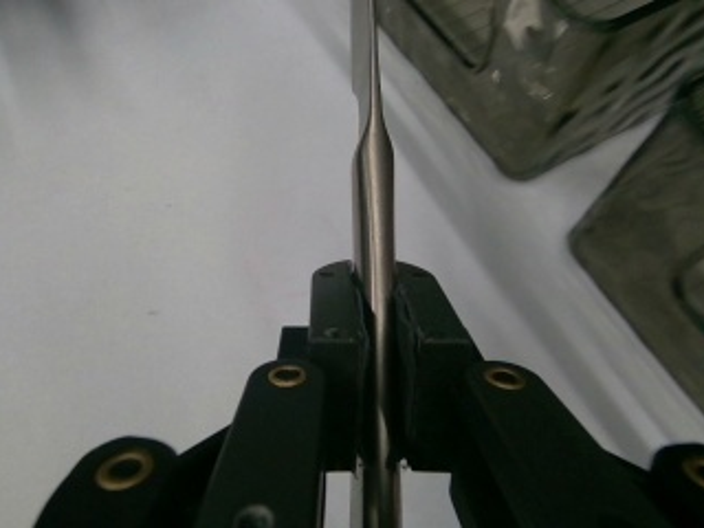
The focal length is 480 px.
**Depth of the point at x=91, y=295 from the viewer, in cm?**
18.7

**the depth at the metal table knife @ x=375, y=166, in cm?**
9.4

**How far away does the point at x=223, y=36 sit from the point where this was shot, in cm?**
24.3

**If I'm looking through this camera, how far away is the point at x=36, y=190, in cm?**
20.9

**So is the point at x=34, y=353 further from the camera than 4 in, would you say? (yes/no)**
yes

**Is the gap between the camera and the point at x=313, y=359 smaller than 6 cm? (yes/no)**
no

